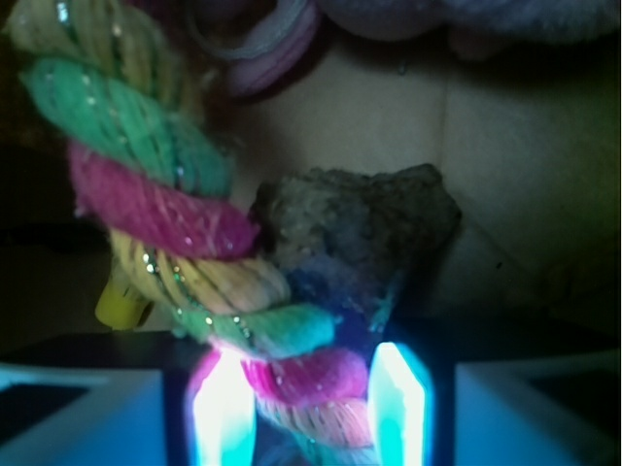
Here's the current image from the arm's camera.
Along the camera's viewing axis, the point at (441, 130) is 59 mm out.
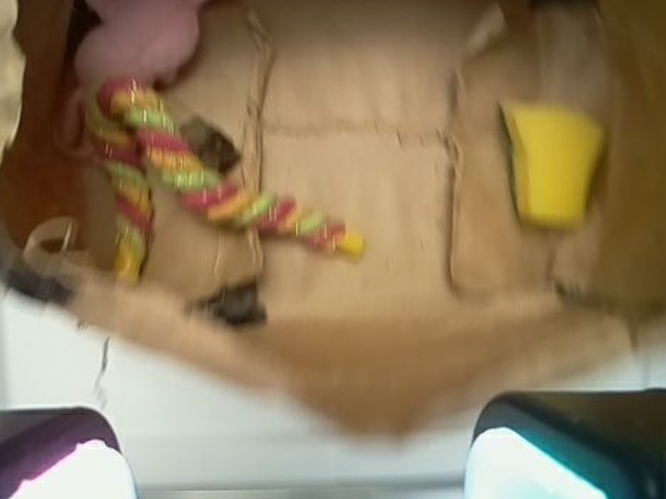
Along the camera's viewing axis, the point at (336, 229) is 244 mm out.
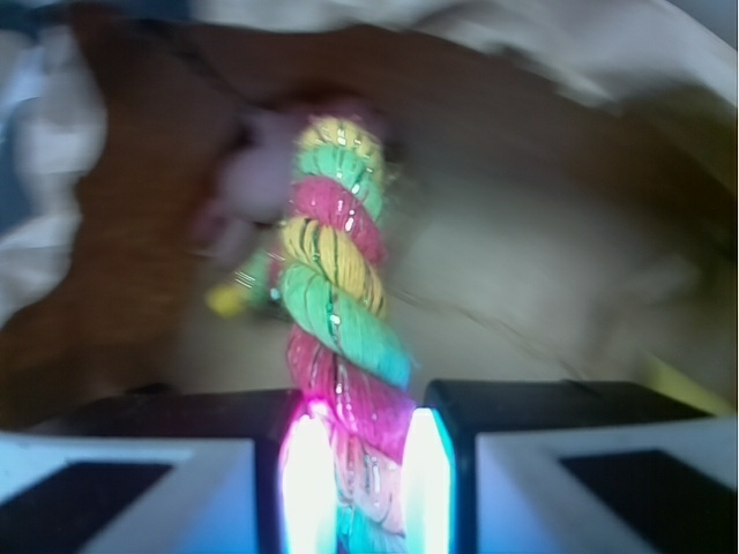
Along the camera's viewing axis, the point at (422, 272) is 190 mm out.
